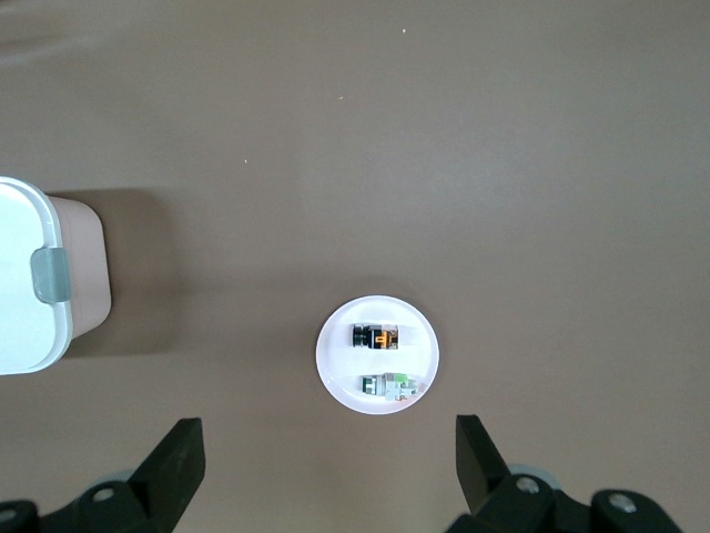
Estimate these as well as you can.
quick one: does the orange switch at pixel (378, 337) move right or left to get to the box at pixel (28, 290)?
left

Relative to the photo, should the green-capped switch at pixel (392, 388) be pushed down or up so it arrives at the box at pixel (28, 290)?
up

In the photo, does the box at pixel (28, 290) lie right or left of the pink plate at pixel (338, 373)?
left

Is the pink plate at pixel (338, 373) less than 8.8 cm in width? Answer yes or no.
no

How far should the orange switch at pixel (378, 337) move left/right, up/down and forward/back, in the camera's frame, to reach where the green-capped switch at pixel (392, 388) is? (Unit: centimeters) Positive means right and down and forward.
[2.1, 8.0, 1.9]

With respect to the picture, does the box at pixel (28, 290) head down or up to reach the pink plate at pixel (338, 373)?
down

